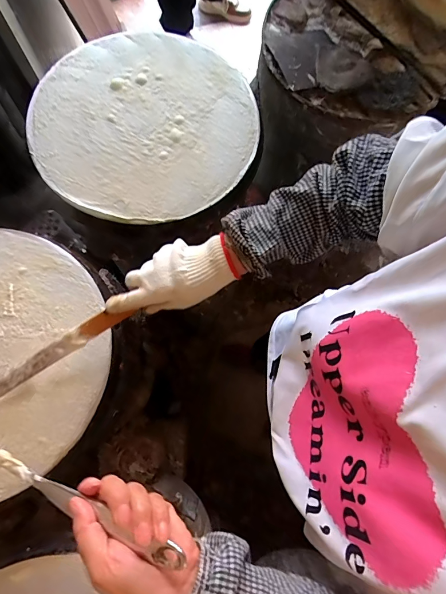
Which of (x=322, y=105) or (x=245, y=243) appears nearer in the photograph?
(x=245, y=243)

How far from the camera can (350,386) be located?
29.6cm

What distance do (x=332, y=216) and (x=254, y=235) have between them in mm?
90

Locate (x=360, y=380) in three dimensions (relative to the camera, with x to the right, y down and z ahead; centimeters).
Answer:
(11.4, 6.9, 28.6)

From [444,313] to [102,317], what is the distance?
39.5 cm

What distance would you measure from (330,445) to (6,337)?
1.476 ft

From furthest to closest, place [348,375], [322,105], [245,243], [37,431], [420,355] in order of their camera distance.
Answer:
[322,105], [37,431], [245,243], [348,375], [420,355]

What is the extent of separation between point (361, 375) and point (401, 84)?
0.64m

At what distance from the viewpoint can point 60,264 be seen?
1.756 ft

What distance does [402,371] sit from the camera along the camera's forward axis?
0.845 ft

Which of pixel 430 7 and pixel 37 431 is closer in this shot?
pixel 37 431

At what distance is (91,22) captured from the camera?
4.191ft

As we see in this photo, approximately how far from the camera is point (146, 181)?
570 mm

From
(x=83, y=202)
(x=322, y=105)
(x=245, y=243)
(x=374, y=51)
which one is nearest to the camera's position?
(x=245, y=243)

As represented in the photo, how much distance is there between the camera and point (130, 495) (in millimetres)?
278

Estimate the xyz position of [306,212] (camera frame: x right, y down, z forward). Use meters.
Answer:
(0.095, -0.097, 0.397)

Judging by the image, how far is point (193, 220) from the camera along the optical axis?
1.918 ft

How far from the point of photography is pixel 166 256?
432 millimetres

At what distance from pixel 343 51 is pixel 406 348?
0.71m

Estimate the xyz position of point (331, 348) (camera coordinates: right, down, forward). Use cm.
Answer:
(10.2, 4.9, 32.7)

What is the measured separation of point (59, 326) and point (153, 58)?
0.52m

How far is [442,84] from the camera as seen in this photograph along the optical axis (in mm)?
702
